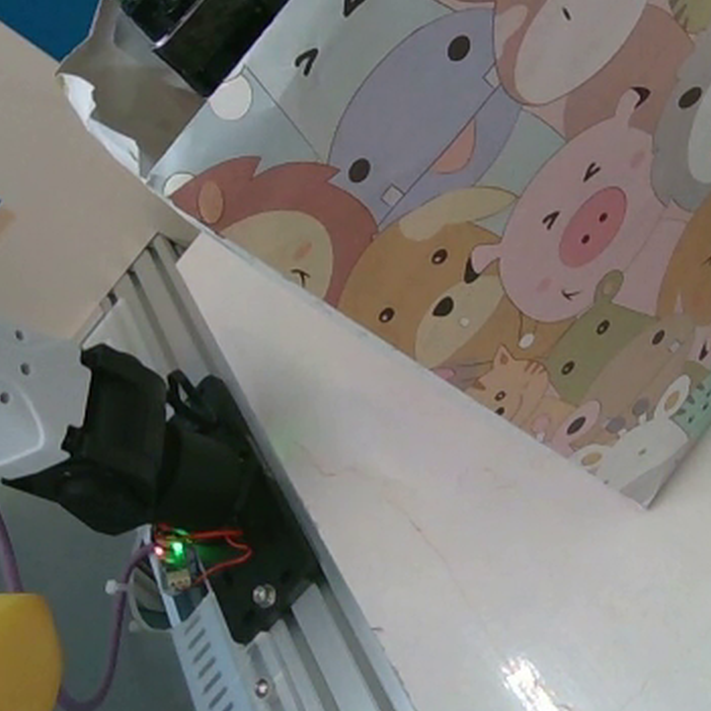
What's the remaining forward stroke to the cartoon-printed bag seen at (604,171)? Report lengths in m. The cartoon-printed bag seen at (604,171) is 0.159 meters ahead.
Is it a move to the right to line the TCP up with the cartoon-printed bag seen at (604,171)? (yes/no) yes
